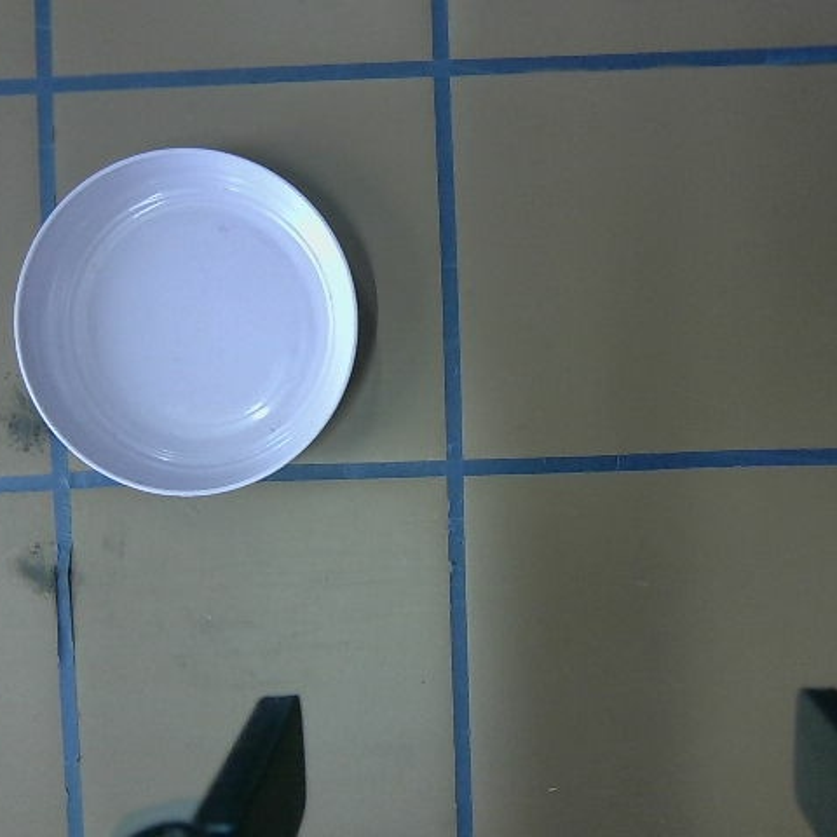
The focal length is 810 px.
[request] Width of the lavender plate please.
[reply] 19.8 cm
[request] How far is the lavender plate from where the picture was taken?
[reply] 48.4 cm
